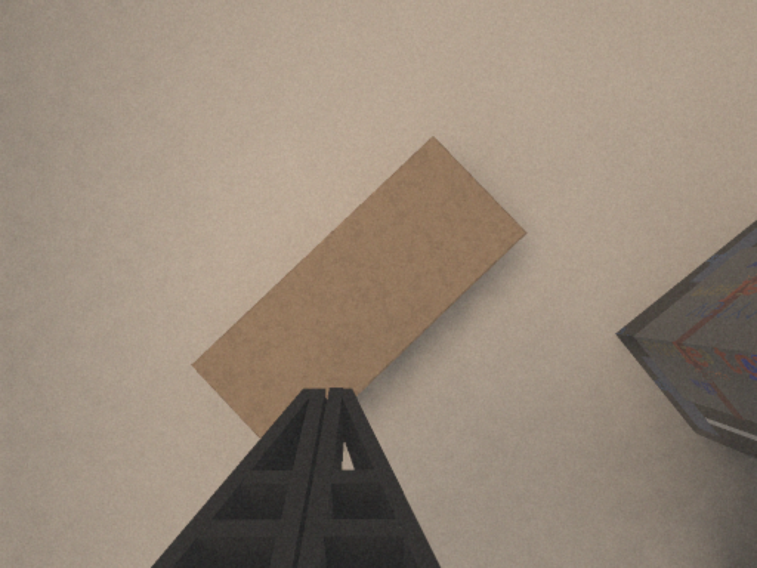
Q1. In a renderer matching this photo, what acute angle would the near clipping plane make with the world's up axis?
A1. Approximately 88 deg.

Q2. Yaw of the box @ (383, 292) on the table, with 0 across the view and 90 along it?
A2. Approximately 44 deg.

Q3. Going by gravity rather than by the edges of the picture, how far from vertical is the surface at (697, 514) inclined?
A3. Approximately 90 deg.

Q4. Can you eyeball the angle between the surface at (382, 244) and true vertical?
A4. Approximately 90 deg.

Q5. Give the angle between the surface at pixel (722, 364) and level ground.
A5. Approximately 90 deg.

